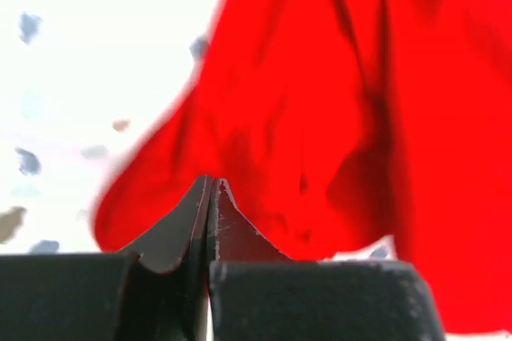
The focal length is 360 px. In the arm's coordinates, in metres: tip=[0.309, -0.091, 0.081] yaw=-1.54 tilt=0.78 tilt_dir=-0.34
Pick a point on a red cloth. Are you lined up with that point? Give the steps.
Red cloth: at (351, 101)
Where the gripper would land if it went straight down: (177, 154)
Gap right in the picture ≈ 0.119 m
Gap up in the picture ≈ 0.031 m
Picture right, in the arm's axes = (cos(yaw), sin(yaw)) = (cos(-1.54), sin(-1.54)) = (0.031, -1.000)
Picture up, in the arm's axes = (-sin(yaw), cos(yaw)) = (1.000, 0.031)
Move = gap right × picture right + gap up × picture up = 0.119 × (0.031, -1.000) + 0.031 × (1.000, 0.031) = (0.035, -0.118) m
New position = tip + move = (0.309, -0.091) + (0.035, -0.118) = (0.344, -0.209) m
Distance to move = √(0.035² + (-0.118)²) = 0.123 m
Lined up (within 0.02 m)? 0.123 ≥ 0.02, so no
